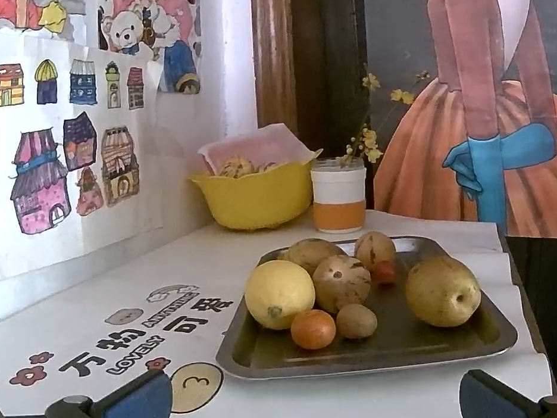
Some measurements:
If a tracker's offset is estimated x minus true x (rightward positive), and it put the estimate on the tan fruit at (444, 295) when the truth was the larger yellow fruit at (279, 289), is the offset positive or negative? Answer: positive
If a box is put right beside the tan fruit at (444, 295) on its right-hand side in the picture, is it horizontally closer to the larger yellow fruit at (279, 289) than the tan fruit at (444, 295) is? Answer: no
